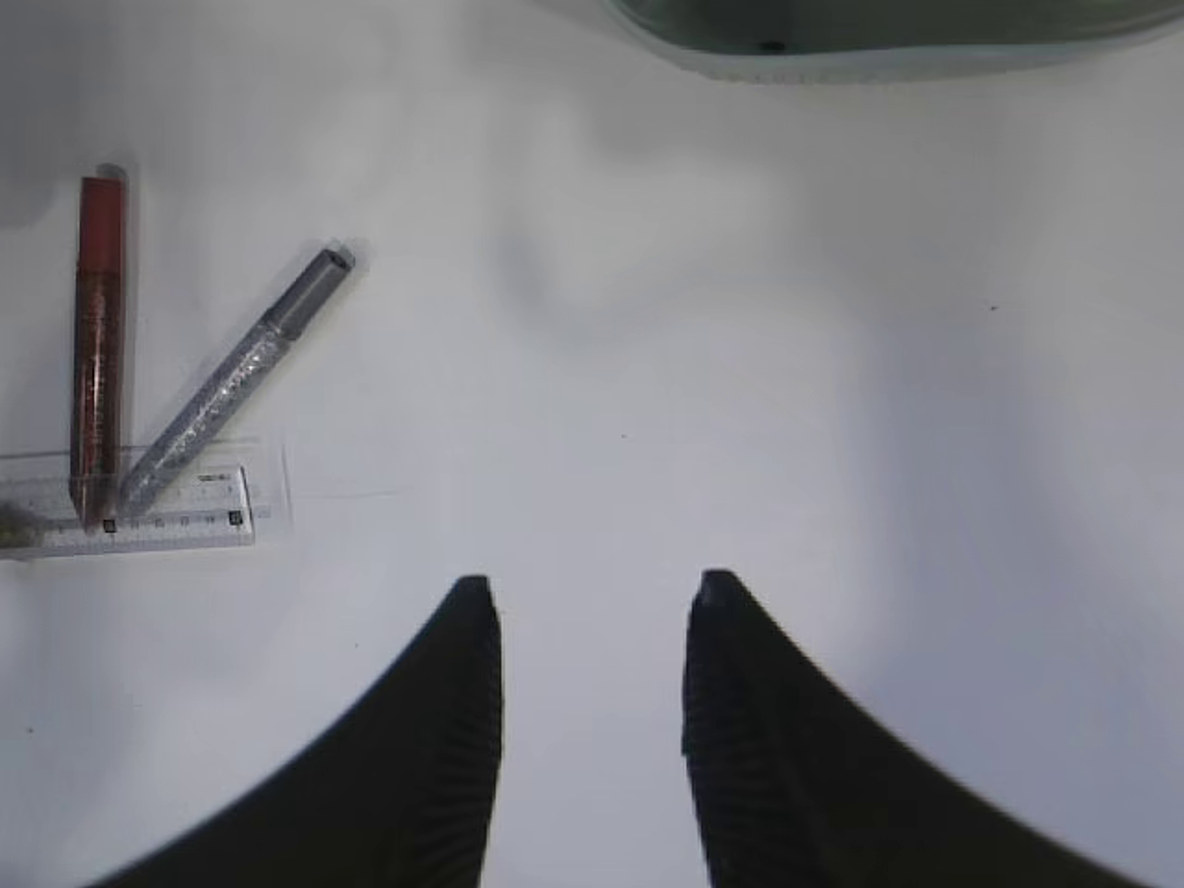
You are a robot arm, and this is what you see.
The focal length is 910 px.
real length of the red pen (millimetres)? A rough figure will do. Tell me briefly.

Looks like 124 millimeters.

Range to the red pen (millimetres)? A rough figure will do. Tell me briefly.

327 millimeters, roughly.

